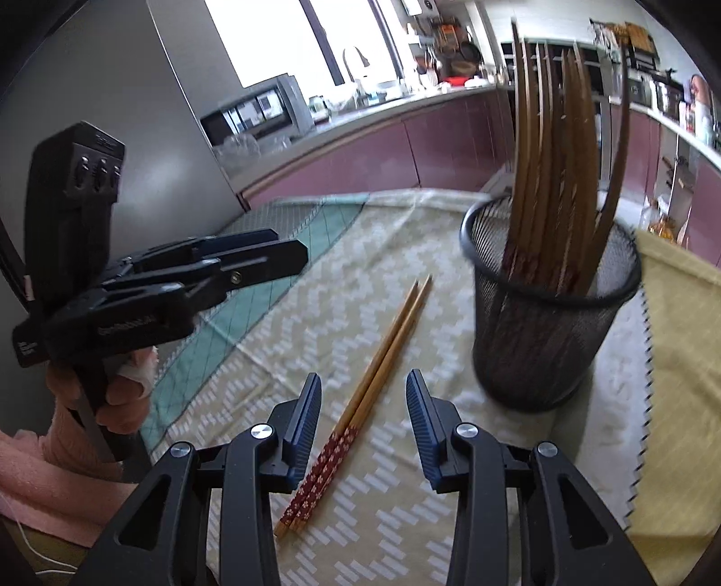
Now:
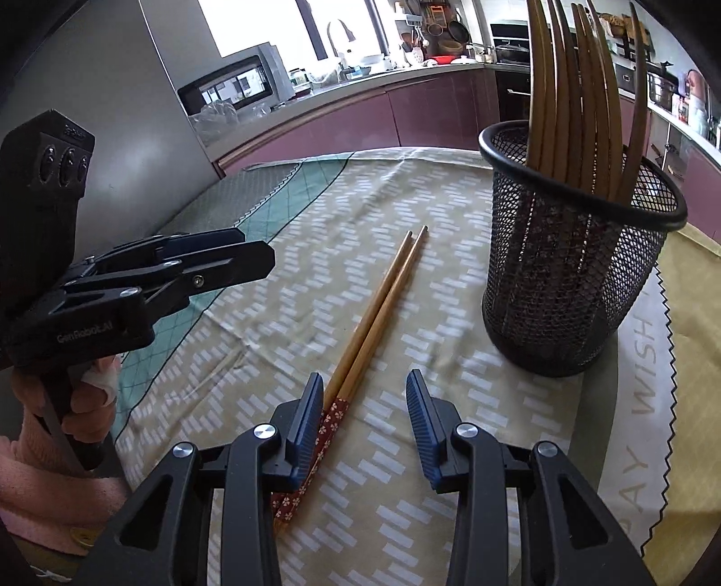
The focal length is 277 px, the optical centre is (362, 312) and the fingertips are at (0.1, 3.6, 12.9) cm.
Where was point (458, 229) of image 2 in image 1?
[459, 277]
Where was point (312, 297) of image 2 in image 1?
[332, 339]
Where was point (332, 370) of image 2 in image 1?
[346, 402]
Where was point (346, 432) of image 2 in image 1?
[355, 452]
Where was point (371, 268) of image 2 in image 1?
[381, 315]
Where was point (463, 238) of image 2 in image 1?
[463, 286]
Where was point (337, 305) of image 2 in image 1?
[352, 347]
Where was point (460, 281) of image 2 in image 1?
[456, 328]
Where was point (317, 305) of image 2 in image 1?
[335, 347]
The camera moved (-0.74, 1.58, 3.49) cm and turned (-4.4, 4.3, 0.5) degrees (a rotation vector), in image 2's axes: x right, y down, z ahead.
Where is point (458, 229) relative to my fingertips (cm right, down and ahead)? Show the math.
Same point in image 1: (459, 277)
Lens distortion: too large to triangulate
Depth ≈ 19.8 cm
Right of the camera ≈ 7.4 cm
Down from the camera ≈ -6.4 cm
From the fingertips = (right, down, depth) - fingertips = (7.4, -6.4, 19.8) - (0.1, 3.6, 12.9) = (7.3, -10.0, 6.9) cm
Between the fingers? no
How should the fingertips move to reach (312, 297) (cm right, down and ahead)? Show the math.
Same point in image 1: (332, 339)
Lens distortion: small
With the camera's turn undone = (332, 339) rotated by (4.4, -4.3, -0.5) degrees = (311, 318)
Shift in y = 318 - 297 = 21 px
Pixels from centre = 318 - 312 = 6 px
Depth = (focal length · move down - pixels from centre · move ahead) / shift = (277 · 1.58 - 6 · 3.49) / 21 = (437.66 - 20.94) / 21 = 416.72 / 21 = 19.8 cm
Right of the camera = (x - centre x) · depth / focal length = (312 - 362) · 19.8 / 277 = -3.6 cm
Down from the camera = (y - centre y) · depth / focal length = (297 - 312) · 19.8 / 277 = -1.1 cm
From the fingertips = (right, down, depth) - fingertips = (-3.6, -1.1, 19.8) - (0.1, 3.6, 12.9) = (-3.7, -4.7, 6.9) cm
Between the fingers? no
